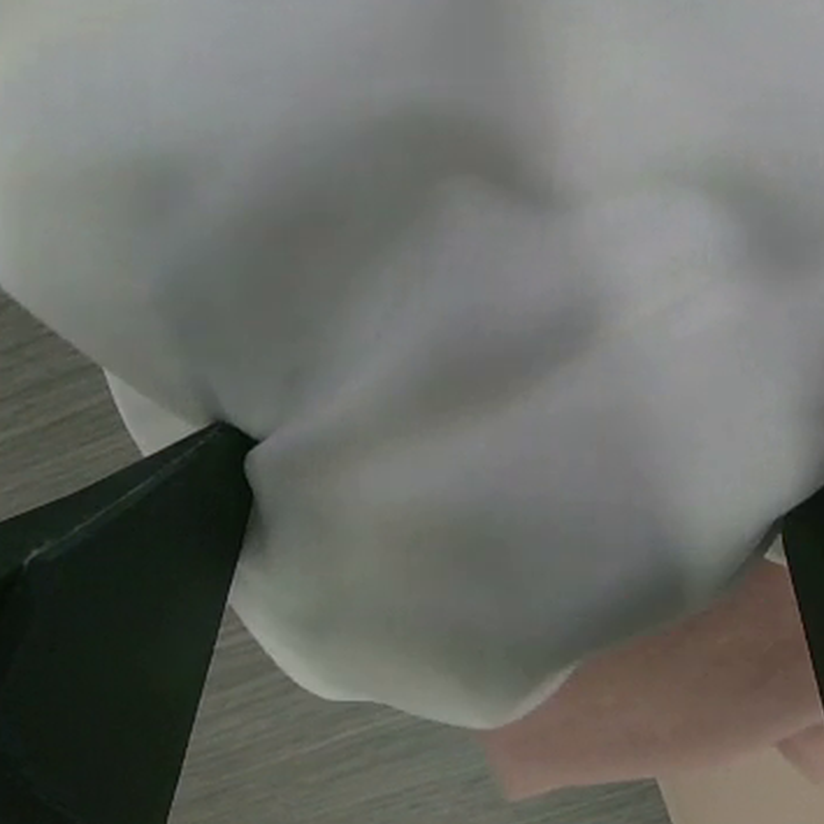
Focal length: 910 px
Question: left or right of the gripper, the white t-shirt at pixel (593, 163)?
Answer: Right.

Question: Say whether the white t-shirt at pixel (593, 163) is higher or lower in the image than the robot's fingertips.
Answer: Higher.

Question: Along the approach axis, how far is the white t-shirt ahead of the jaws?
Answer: 0.9 centimetres.

